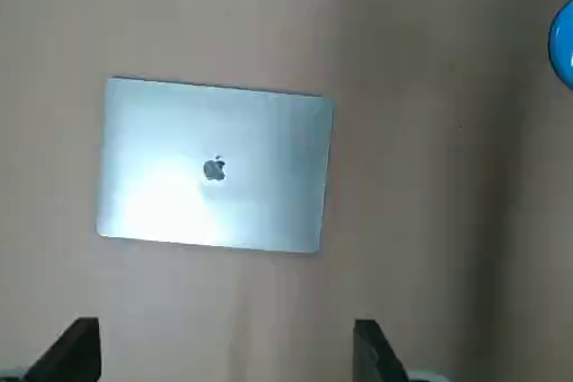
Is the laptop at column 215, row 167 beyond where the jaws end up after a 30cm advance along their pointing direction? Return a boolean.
True
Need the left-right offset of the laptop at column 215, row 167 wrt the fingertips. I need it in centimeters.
Probably 4.9cm to the left.
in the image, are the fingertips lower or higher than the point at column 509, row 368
In the image, the fingertips appear higher than the point at column 509, row 368.
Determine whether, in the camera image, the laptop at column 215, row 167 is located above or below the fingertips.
The laptop at column 215, row 167 appears above the fingertips in the camera image.
